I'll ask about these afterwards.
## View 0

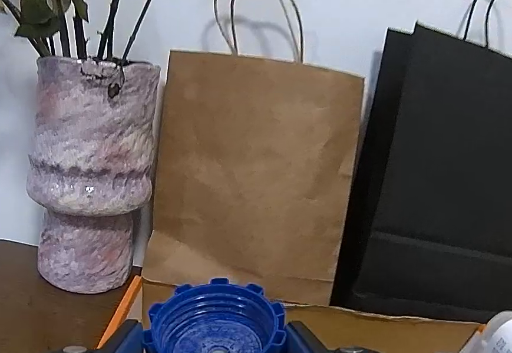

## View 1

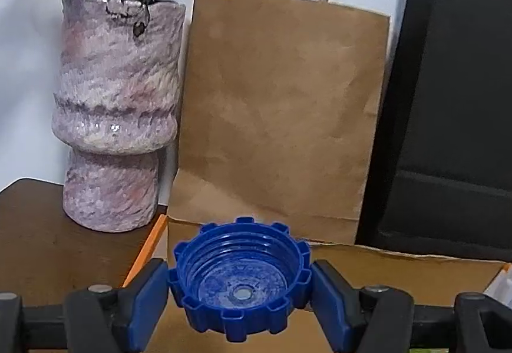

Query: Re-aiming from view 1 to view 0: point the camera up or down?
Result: up
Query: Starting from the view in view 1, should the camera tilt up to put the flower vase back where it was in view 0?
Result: yes
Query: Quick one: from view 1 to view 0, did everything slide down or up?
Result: down
